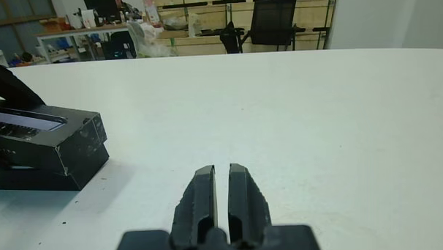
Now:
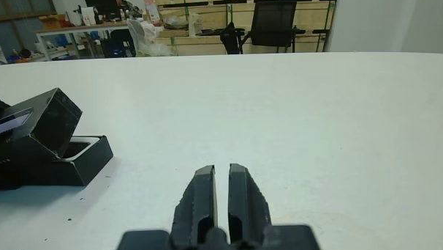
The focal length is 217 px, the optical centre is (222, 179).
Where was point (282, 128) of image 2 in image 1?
[281, 127]
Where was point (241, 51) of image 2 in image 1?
[241, 50]
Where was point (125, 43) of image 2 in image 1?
[125, 45]
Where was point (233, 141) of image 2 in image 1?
[231, 140]
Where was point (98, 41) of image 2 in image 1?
[98, 43]
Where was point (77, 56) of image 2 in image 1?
[78, 58]
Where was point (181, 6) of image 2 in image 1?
[180, 7]
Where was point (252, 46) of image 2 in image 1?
[252, 45]
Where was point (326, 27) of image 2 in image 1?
[326, 25]
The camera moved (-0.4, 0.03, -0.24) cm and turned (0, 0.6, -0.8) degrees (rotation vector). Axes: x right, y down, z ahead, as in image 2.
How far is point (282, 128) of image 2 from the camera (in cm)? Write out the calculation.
Match in image 1: (281, 127)
Lens distortion: small
With the camera's turn undone = (281, 127) rotated by (0, -0.6, 0.8) degrees = (279, 128)
Parallax in x = 279 - 282 = -3 px, too small to triangulate
Depth ~ 24.4 cm
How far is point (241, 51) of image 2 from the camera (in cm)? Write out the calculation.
Match in image 1: (241, 50)
Lens distortion: small
With the camera's turn undone = (241, 50) rotated by (0, -0.6, 0.8) degrees = (241, 50)
Parallax in y = 50 - 51 = -1 px, too small to triangulate
Depth ~ 226.3 cm
